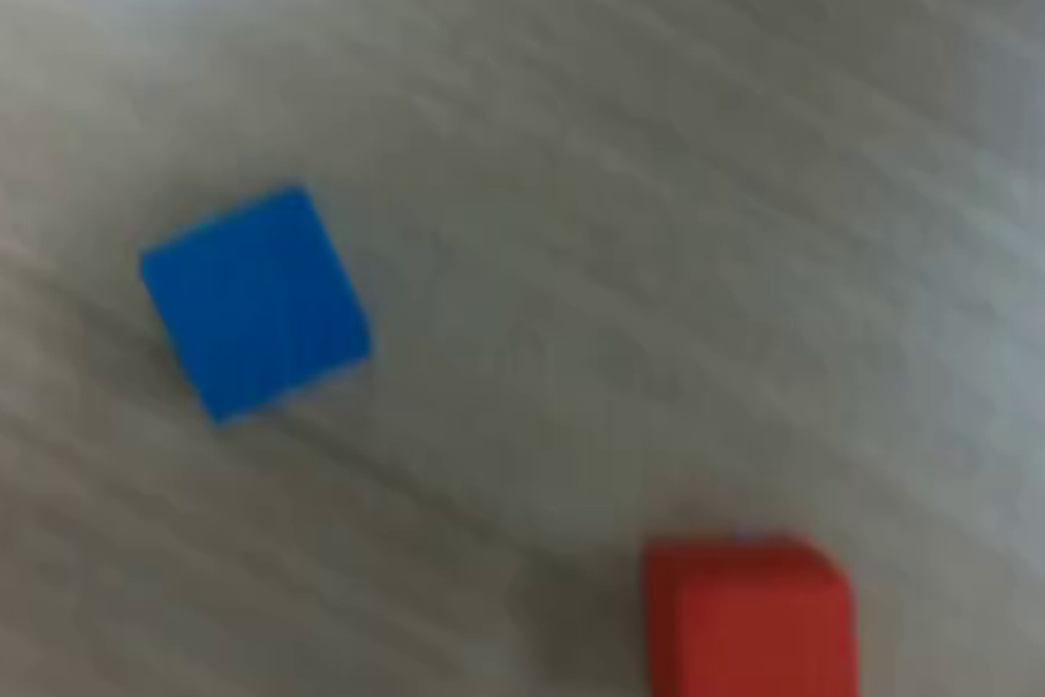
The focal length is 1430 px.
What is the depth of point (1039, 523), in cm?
23.2
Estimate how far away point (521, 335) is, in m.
0.226
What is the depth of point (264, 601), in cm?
22.6
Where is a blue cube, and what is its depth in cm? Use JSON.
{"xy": [250, 290], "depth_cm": 19.7}
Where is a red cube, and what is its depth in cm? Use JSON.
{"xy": [747, 615], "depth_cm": 20.3}
